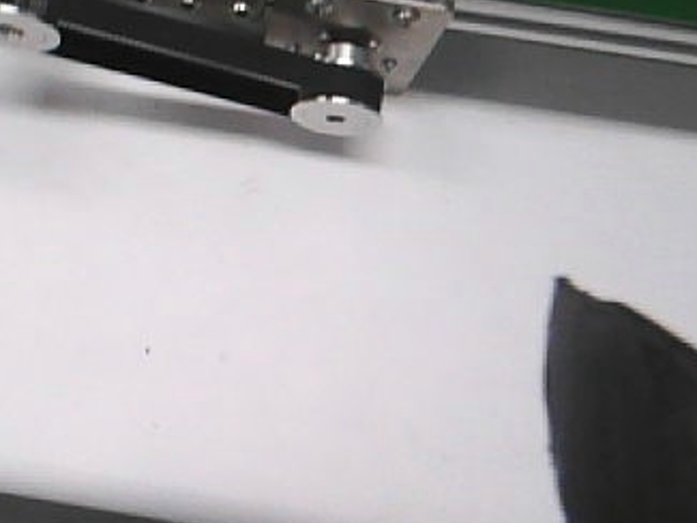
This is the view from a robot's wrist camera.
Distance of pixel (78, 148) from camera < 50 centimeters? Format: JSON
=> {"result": true}
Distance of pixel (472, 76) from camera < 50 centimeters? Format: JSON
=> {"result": true}
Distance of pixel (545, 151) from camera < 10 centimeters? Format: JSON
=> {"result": false}
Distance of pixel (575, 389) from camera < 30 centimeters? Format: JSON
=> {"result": true}
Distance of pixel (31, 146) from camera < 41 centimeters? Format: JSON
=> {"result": true}
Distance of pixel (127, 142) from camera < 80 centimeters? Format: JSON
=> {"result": true}
